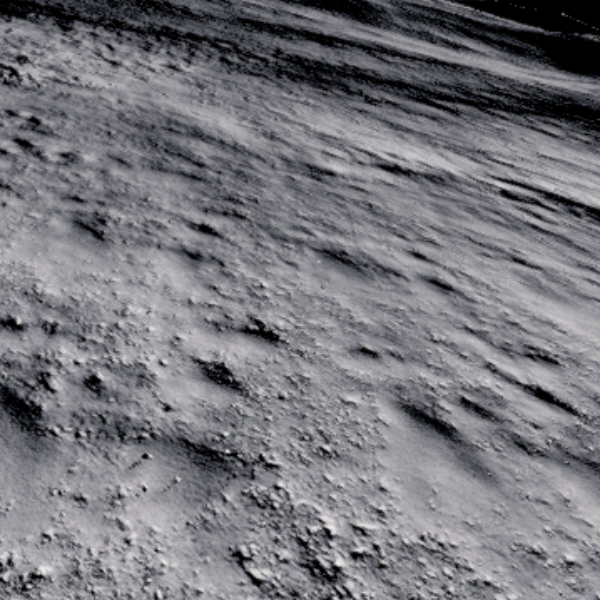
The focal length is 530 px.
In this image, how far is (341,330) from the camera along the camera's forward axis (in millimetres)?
7198

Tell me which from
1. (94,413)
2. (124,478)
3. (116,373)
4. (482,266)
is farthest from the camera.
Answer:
(482,266)

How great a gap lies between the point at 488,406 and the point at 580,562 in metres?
1.98

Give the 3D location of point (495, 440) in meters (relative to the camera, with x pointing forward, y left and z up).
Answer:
(5.82, -2.10, -1.50)

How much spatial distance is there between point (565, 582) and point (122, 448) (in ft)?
12.5

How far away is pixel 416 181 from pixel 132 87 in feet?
38.2

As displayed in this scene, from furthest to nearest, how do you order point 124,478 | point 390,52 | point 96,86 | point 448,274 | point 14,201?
point 390,52, point 96,86, point 448,274, point 14,201, point 124,478

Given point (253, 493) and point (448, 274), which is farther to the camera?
point (448, 274)

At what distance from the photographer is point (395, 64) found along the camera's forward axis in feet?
133

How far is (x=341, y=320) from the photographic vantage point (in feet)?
24.4

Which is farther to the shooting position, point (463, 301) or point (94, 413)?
point (463, 301)

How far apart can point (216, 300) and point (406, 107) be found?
950 inches

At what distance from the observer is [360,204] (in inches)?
496

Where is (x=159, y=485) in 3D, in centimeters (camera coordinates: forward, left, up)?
(437, 113, -149)

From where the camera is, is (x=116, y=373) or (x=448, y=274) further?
(x=448, y=274)

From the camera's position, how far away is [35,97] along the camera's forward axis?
15.8m

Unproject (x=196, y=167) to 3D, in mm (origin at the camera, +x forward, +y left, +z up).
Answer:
(12488, 2445, 3134)

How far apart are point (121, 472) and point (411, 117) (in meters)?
25.0

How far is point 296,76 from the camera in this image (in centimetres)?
3088

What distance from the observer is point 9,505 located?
12.9ft

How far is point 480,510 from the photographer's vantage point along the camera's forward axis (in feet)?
16.1

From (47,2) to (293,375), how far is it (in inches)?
1882

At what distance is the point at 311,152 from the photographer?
1646 cm
